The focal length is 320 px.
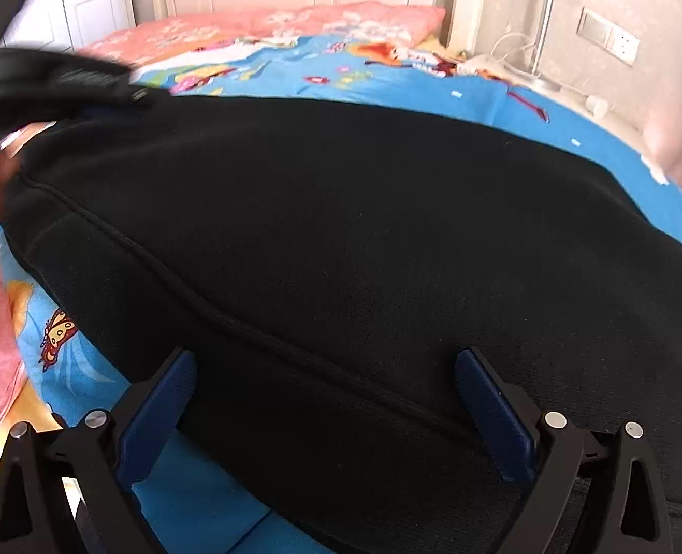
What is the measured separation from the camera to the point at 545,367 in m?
0.111

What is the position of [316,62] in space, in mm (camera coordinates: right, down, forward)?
(-30, -281, 353)

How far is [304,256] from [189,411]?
0.077 m

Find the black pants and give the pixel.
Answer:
(378, 244)

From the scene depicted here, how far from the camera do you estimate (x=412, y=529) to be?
0.077 meters

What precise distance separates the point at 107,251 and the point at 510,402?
0.175 m

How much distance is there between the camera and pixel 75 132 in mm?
201

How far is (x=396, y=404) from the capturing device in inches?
3.96

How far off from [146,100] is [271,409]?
17.6cm

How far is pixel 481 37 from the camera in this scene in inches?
24.44

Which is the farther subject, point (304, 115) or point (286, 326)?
point (304, 115)

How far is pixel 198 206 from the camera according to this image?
148 millimetres

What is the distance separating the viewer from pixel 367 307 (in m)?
0.122

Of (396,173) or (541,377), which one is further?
(396,173)

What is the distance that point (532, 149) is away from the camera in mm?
184

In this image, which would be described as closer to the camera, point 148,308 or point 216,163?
point 148,308

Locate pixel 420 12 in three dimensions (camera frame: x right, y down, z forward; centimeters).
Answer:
(20.0, -63.4, 55.9)

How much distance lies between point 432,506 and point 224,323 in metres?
0.099
